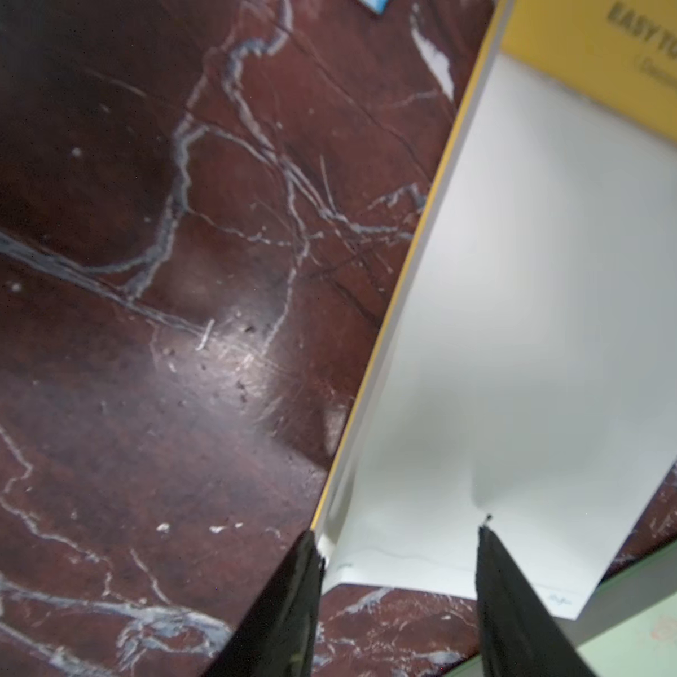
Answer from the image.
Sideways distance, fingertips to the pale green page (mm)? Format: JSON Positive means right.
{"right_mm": 99}
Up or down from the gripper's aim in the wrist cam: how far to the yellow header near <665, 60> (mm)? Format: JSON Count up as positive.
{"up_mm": 99}
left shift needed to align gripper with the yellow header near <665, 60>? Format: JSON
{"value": false}
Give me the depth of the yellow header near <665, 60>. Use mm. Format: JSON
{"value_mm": 71}
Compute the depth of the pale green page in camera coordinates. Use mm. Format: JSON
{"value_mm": 136}
